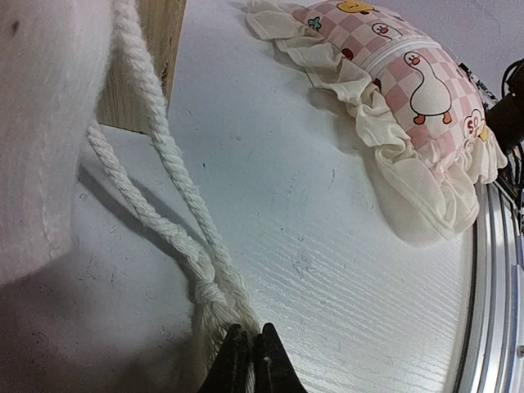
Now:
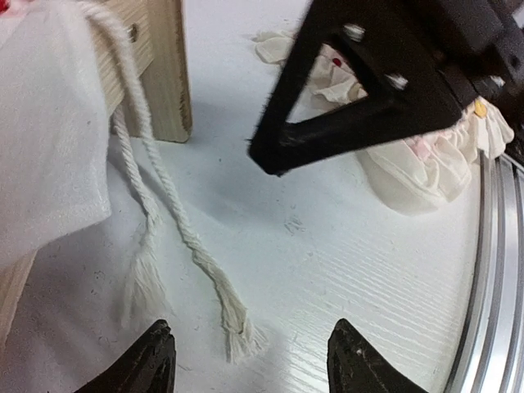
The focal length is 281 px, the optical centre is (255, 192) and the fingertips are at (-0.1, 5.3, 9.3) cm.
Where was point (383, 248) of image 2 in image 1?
[395, 288]
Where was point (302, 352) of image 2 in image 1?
out of view
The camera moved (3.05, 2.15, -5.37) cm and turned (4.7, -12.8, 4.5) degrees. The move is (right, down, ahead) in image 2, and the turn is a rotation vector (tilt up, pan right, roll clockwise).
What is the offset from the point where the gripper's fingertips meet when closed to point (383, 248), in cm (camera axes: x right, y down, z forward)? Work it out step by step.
In image 1: (395, 288)
Lens distortion: too large to triangulate
Depth by eye ≈ 16.9 cm
Right of the camera ≈ 8.4 cm
Down from the camera ≈ 3.7 cm
From the fingertips = (right, down, depth) - fingertips = (8.4, 3.7, 16.9) - (-0.1, 5.3, 9.3) = (8.5, -1.6, 7.6) cm
Between the fingers? no
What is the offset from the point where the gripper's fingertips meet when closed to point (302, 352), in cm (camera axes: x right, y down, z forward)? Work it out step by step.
In image 1: out of view, so can't triangulate
Depth by eye ≈ 13.2 cm
Right of the camera ≈ 2.5 cm
Down from the camera ≈ 8.6 cm
From the fingertips = (right, down, depth) - fingertips = (2.5, 8.6, 13.2) - (-0.1, 5.3, 9.3) = (2.6, 3.3, 3.9) cm
Between the fingers? no
